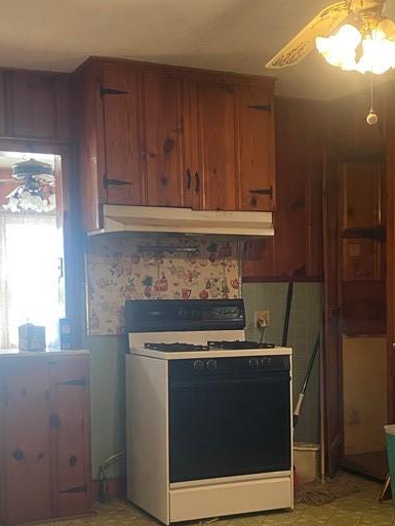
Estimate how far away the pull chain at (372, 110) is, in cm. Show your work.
Edges: (372, 74), (372, 126)
Real size ≈ 16.8 cm
Size in pixels = 126 − 74 = 52 px
Focal length ≈ 790 px
Distance from the camera = focal length × real size ÷ size in pixels = 790 × 16.8 ÷ 52 = 255.2 cm
